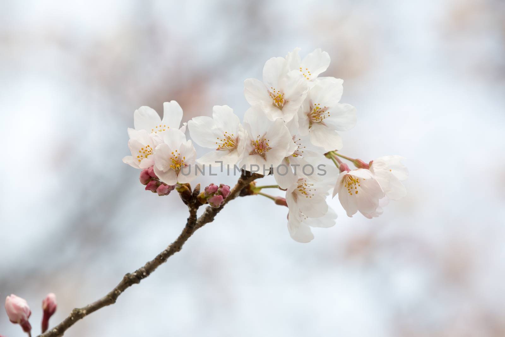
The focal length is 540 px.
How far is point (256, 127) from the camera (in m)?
0.275
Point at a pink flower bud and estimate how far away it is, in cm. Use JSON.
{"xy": [18, 311], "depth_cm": 34.1}
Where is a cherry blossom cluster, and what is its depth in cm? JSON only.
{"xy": [272, 145], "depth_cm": 27.4}
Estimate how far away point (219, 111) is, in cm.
29.1
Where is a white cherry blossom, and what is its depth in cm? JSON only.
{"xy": [325, 114], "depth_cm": 29.1}
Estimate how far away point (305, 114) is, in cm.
28.5
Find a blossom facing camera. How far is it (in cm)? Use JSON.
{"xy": [219, 136], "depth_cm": 29.2}
